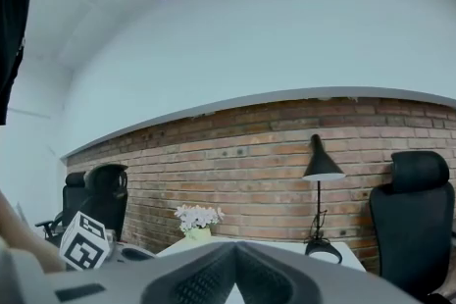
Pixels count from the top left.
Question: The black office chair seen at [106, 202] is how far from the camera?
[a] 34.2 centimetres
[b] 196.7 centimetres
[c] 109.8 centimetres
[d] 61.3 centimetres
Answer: [d] 61.3 centimetres

